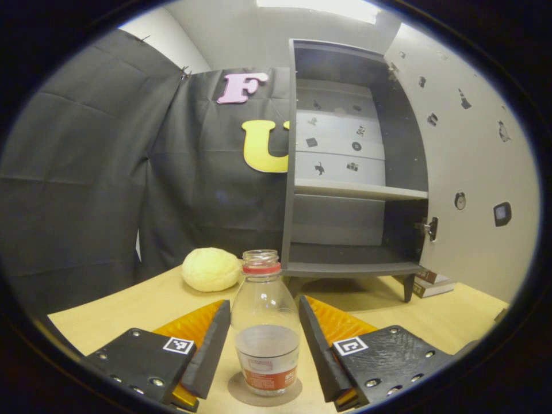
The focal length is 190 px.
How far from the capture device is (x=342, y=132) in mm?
664

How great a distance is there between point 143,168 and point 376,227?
115.5 cm

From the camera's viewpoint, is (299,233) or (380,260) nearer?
(380,260)

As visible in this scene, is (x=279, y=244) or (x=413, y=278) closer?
(x=413, y=278)

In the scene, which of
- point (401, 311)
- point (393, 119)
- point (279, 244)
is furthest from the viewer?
point (279, 244)

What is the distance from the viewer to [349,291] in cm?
48.5

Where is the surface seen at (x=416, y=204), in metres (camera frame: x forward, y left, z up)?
(0.420, -0.409, 0.008)

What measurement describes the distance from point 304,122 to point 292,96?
12.61 inches

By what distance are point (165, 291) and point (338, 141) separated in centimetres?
85.4

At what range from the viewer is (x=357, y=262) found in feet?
1.379

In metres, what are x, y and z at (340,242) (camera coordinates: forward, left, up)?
(0.646, -0.243, -0.148)

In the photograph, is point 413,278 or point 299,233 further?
point 299,233

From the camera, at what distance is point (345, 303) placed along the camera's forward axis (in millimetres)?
412

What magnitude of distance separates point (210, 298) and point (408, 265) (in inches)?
21.53

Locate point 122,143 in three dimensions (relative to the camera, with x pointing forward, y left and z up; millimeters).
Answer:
(624, 754, 366)

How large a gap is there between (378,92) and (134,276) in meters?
1.574

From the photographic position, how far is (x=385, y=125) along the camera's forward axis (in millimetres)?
596

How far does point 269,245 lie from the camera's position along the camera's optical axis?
0.809 m

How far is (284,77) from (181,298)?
1.382 meters

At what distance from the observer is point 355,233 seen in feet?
2.107

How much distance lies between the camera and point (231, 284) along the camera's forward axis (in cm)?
50.2

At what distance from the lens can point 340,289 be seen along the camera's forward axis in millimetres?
506

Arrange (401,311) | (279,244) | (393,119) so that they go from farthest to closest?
(279,244), (393,119), (401,311)
